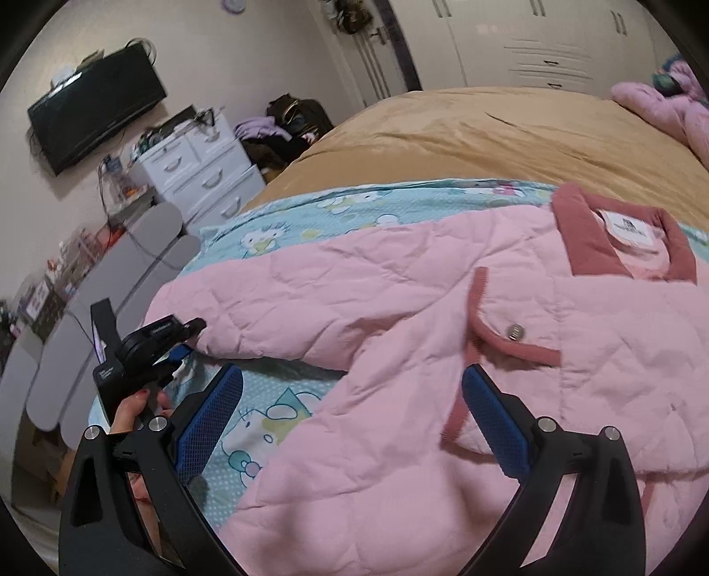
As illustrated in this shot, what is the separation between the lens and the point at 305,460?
167 mm

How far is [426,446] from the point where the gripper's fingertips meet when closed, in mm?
90

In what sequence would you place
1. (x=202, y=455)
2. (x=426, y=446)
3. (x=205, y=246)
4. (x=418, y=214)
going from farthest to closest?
(x=205, y=246) → (x=418, y=214) → (x=426, y=446) → (x=202, y=455)

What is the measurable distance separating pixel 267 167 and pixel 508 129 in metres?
1.282

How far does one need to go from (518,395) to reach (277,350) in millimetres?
203

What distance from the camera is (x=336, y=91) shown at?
2.397 m

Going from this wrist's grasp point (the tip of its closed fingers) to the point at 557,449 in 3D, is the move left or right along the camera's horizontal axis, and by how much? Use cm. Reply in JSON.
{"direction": "right", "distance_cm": 5.5}

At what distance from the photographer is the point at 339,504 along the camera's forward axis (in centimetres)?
14.1

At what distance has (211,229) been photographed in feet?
1.925

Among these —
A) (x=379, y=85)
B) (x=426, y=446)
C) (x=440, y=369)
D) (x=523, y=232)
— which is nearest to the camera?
(x=426, y=446)

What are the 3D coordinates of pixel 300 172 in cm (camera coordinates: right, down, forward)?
(-14.2, -31.9, 67.0)

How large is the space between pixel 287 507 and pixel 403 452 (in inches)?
3.66

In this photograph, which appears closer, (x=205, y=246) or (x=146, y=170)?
(x=205, y=246)

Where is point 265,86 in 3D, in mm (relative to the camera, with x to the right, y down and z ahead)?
(-711, -1667, 1659)

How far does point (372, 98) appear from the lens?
2495 mm

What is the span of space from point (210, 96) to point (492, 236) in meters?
1.977

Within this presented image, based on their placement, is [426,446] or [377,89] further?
[377,89]

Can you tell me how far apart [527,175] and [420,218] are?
0.218 meters

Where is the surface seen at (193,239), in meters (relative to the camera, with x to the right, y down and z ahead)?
(-0.730, -0.239, 1.078)

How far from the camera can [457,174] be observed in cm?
41.9

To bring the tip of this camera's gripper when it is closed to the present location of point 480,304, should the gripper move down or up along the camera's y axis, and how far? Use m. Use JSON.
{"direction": "up", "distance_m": 0.026}

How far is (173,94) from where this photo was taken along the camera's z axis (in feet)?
3.475

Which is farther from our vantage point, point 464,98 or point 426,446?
point 464,98

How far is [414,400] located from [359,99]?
3356 mm

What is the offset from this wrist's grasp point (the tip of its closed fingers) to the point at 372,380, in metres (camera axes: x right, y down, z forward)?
(0.014, 0.033, 0.072)

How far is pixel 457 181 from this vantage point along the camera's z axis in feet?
1.276

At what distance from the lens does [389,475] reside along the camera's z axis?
0.150 metres
